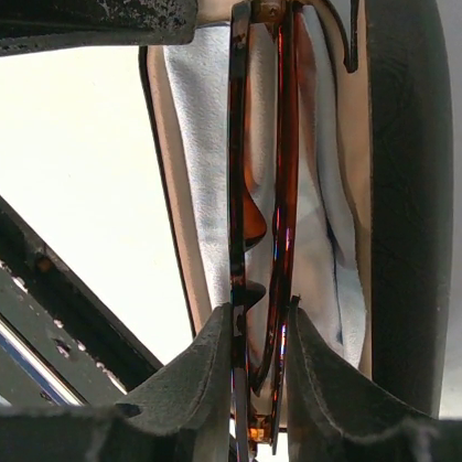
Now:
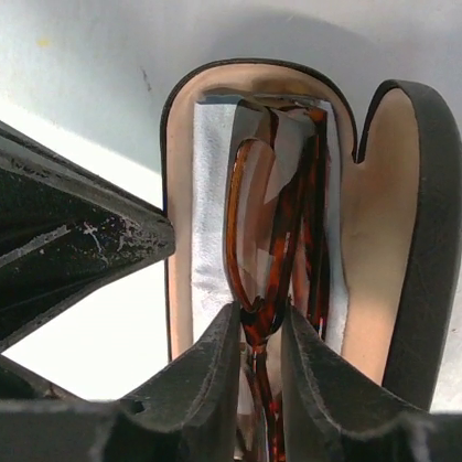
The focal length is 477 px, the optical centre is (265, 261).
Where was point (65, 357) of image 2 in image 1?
[71, 230]
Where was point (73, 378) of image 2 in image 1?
[73, 252]
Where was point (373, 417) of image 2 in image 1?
on the gripper
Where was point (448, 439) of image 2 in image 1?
on the gripper
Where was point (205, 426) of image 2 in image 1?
on the gripper
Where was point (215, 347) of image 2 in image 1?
on the gripper
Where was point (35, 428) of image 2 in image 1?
on the gripper
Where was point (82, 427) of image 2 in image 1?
on the gripper
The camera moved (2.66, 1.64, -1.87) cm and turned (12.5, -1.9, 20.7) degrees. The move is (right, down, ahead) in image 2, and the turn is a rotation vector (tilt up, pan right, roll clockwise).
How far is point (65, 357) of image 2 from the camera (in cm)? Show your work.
In image 1: (71, 230)
Lens distortion: small
Corrected for the turn = (71, 230) rotated by (-12.5, 1.9, -20.7) degrees = (105, 401)
Parallax in y = 401 - 357 = 44 px
Pixels from centre = 401 - 261 = 140 px
Depth = (focal length * move down - pixels from centre * move ahead) / parallax = (477 * 1.64 - 140 * (-1.87)) / 44 = (782.28 - (-261.8)) / 44 = 1044.08 / 44 = 23.7 cm
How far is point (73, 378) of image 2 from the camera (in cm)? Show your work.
In image 1: (73, 252)
Lens distortion: small
Corrected for the turn = (73, 252) rotated by (-12.5, 1.9, -20.7) degrees = (113, 423)
Parallax in y = 423 - 378 = 45 px
Pixels from centre = 423 - 261 = 162 px
Depth = (focal length * move down - pixels from centre * move ahead) / parallax = (477 * 1.64 - 162 * (-1.87)) / 45 = (782.28 - (-302.94)) / 45 = 1085.22 / 45 = 24.1 cm
